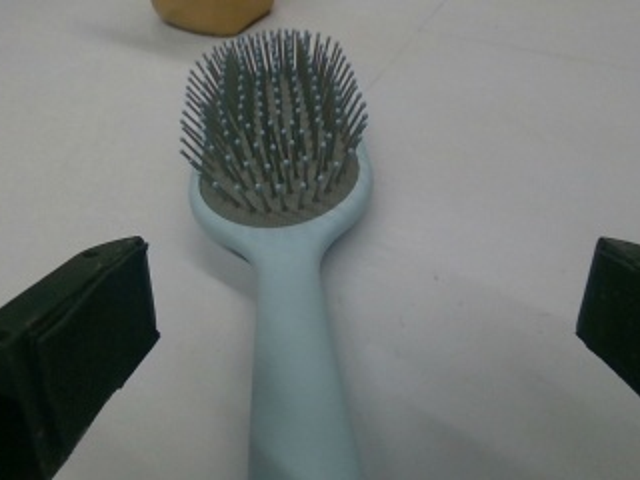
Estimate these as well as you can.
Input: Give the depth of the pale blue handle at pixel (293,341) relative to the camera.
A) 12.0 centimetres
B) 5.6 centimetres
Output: A
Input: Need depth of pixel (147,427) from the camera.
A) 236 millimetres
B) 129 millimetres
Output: B
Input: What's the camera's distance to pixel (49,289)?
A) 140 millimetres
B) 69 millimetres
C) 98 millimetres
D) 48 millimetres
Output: B
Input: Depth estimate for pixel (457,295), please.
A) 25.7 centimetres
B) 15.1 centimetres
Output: B
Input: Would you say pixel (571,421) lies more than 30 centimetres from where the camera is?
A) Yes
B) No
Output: B
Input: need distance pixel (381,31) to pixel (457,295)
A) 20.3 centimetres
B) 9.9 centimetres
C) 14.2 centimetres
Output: A
